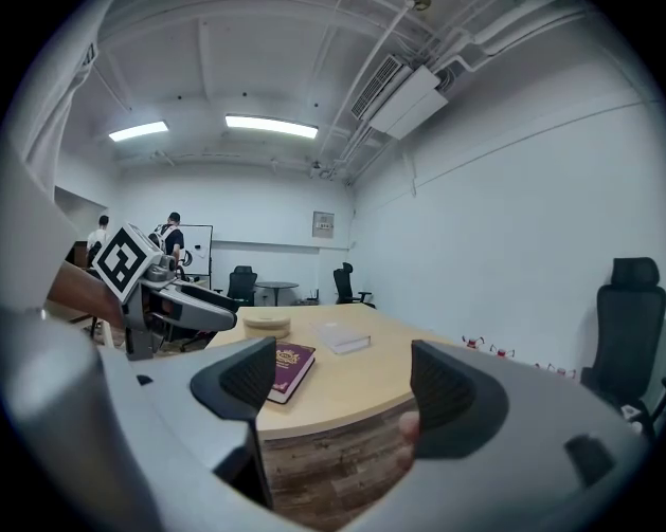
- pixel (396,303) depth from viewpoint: 2.1 m
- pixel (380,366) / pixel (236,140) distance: 3.7 m
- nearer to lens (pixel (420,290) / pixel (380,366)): pixel (380,366)
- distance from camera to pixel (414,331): 0.7 m
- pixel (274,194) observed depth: 3.0 m
